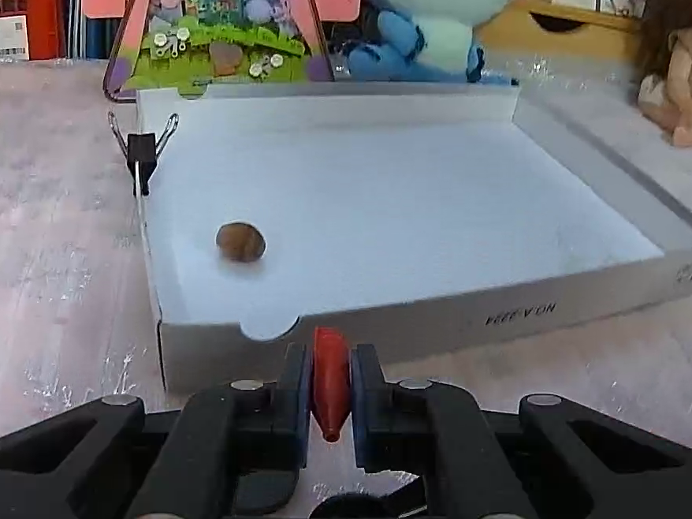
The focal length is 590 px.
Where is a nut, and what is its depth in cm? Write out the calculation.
Pixel: (241, 243)
Edge pixels: (216, 242), (266, 242)
Size in the image = 266 - 216 = 50 px
Real size ≈ 2.3 cm
Distance = focal length * real size / size in the image = 590 * 2.3 / 50 = 27.1 cm
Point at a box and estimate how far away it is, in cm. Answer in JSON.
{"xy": [574, 307], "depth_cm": 25.2}
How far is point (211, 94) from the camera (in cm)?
38.7
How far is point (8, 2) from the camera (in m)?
0.455
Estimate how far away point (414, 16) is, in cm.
46.4
